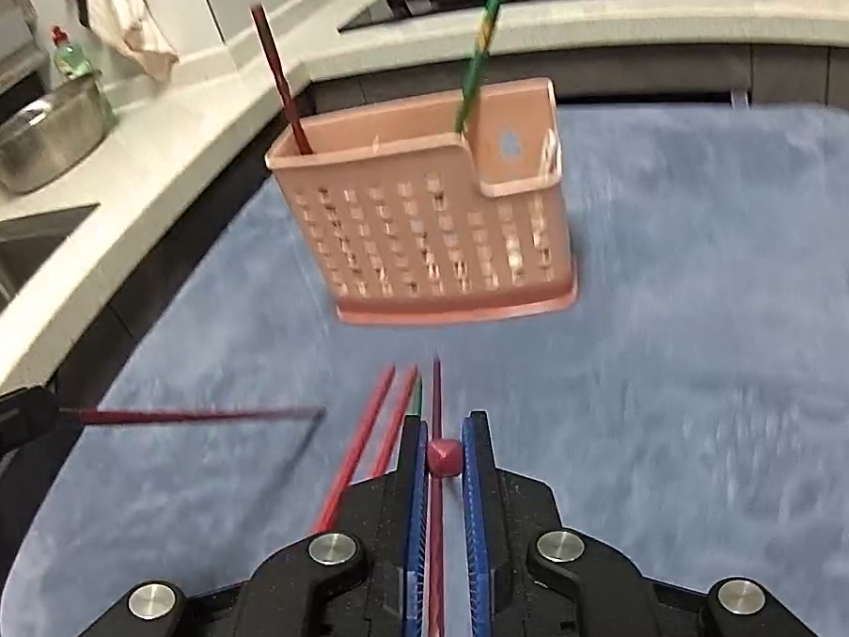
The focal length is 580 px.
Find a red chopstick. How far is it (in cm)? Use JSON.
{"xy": [383, 387], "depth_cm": 39.8}
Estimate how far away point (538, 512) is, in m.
0.089
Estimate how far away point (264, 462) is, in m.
0.374
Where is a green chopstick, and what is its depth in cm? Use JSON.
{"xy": [461, 119], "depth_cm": 37.5}
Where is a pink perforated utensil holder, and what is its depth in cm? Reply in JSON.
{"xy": [424, 225], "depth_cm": 37.5}
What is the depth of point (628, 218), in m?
0.467
